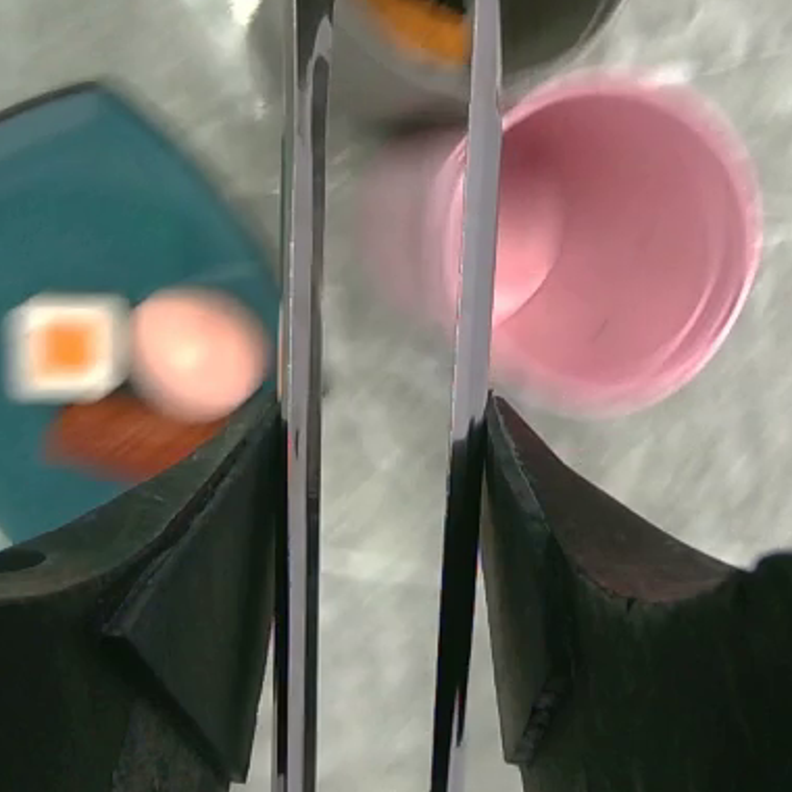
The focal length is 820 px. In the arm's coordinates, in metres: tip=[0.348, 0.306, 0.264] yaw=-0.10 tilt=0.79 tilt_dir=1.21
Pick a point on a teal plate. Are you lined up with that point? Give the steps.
Teal plate: pixel (65, 194)
Where the gripper would land if it went straight down: (278, 292)
Gap right in the picture ≈ -0.088 m
Gap up in the picture ≈ 0.043 m
Picture right, in the arm's axes = (cos(yaw), sin(yaw)) = (cos(-0.10), sin(-0.10)) = (0.995, -0.100)
Picture up, in the arm's axes = (-sin(yaw), cos(yaw)) = (0.100, 0.995)
Move = gap right · picture right + gap up · picture up = -0.088 · (0.995, -0.100) + 0.043 · (0.100, 0.995) = (-0.083, 0.052) m
Target = tip + move = (0.348, 0.306) + (-0.083, 0.052) = (0.265, 0.358) m
Length of the move = √((-0.083)² + 0.052²) = 0.098 m
Lined up (within 0.02 m)? 0.098 ≥ 0.02, so no
